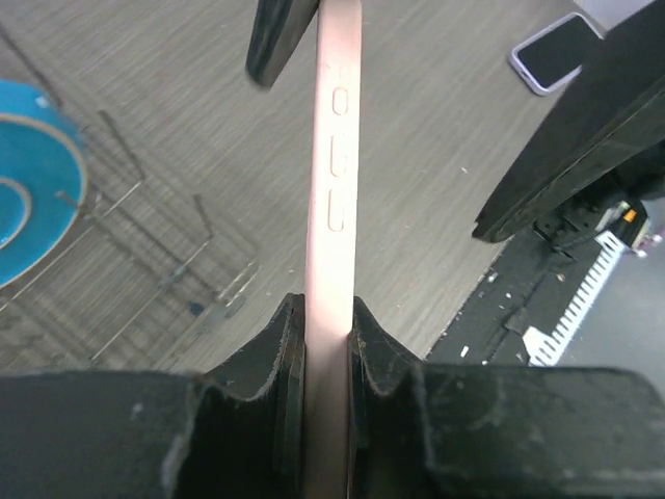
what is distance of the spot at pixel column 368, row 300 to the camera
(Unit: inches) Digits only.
17.7

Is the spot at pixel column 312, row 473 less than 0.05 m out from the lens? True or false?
false

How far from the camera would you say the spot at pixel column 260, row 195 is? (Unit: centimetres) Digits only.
45.4

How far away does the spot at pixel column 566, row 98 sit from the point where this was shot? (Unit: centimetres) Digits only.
11.5

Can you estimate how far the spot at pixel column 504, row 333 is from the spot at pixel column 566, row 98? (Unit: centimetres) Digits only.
40.3

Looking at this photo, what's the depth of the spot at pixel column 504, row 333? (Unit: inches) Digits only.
18.5

